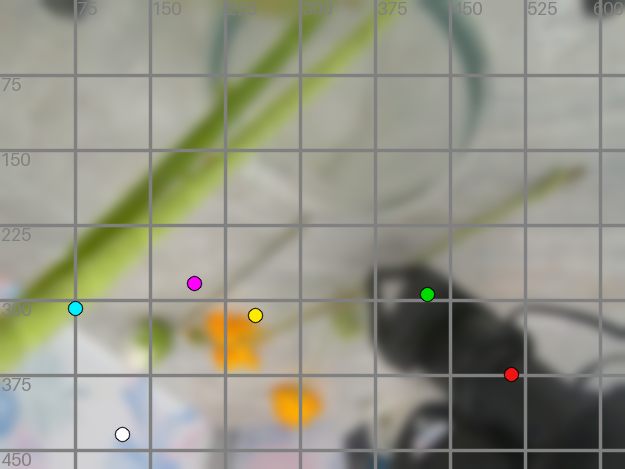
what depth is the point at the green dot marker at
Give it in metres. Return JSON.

{"value_m": 0.336}

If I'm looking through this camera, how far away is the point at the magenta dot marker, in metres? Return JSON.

{"value_m": 0.539}

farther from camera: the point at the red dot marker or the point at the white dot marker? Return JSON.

{"value": "point at the white dot marker"}

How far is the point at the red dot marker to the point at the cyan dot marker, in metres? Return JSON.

{"value_m": 0.257}

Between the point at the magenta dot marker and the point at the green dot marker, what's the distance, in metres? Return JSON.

{"value_m": 0.282}

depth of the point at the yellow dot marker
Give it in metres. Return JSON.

{"value_m": 0.567}

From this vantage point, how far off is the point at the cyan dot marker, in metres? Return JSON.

{"value_m": 0.095}

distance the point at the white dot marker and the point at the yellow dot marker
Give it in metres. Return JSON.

{"value_m": 0.299}

